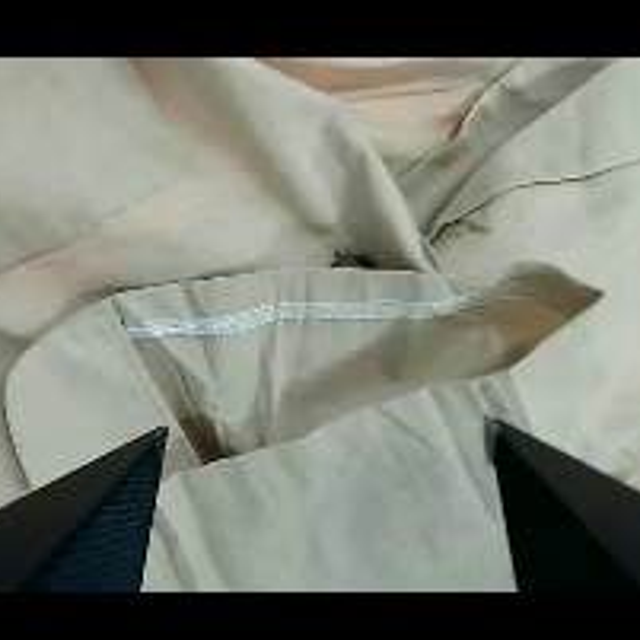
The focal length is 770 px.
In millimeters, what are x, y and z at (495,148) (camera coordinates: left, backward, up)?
(-83, -366, 82)

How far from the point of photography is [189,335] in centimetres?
31.8

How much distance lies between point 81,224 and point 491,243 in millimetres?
190

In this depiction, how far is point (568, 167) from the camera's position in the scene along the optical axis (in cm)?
37.7

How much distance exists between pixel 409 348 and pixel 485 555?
11.0 cm

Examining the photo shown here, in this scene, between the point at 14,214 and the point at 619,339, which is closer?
the point at 14,214

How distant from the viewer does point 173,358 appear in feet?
1.039

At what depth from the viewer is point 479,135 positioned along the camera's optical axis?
1.189 ft

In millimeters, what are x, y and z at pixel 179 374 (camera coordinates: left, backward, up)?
(59, -319, -23)

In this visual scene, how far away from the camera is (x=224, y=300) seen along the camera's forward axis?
0.323m

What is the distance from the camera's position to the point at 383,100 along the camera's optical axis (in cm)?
34.3

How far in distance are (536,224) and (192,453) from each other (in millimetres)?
197

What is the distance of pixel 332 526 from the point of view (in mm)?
349

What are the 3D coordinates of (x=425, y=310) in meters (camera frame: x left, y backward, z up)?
(-0.049, -0.359, 0.004)

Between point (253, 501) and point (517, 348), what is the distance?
14.8cm

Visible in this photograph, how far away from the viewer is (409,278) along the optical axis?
0.354 m

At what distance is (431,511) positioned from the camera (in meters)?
0.359

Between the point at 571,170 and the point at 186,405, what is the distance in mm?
218

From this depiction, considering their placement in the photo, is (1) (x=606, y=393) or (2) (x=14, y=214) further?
(1) (x=606, y=393)

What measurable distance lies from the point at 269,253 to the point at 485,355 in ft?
0.386
